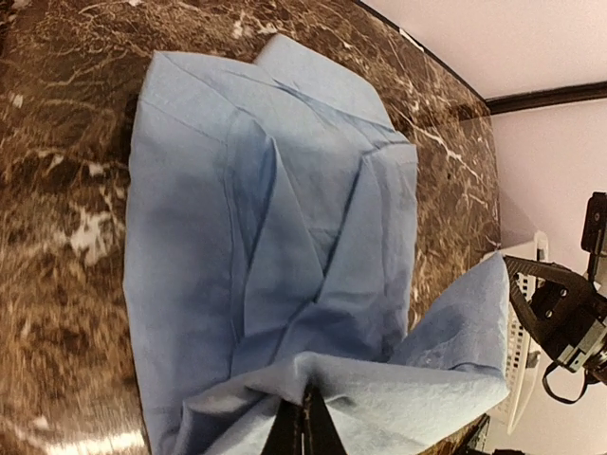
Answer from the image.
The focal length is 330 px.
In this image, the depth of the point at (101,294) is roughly 14.9 cm.
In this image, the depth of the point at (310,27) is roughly 24.8 cm.
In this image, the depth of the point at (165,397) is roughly 16.4 cm.
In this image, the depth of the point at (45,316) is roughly 12.9 cm.
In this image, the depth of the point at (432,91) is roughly 39.7 cm.
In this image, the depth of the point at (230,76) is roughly 19.6 cm.
